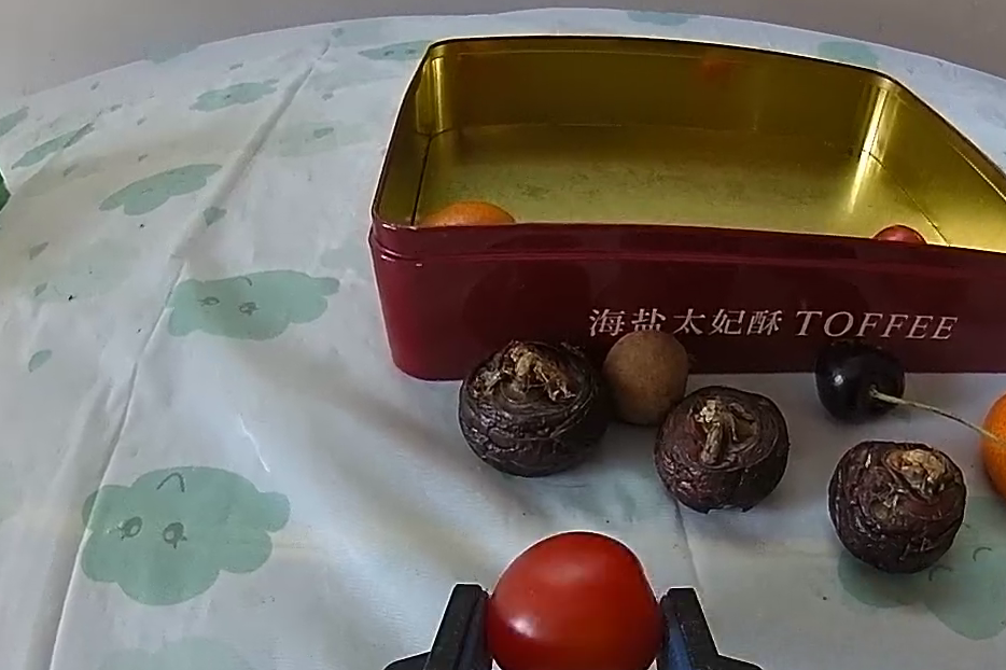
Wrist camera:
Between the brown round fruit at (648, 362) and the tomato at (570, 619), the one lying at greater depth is the brown round fruit.
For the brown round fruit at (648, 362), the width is 0.9 in.
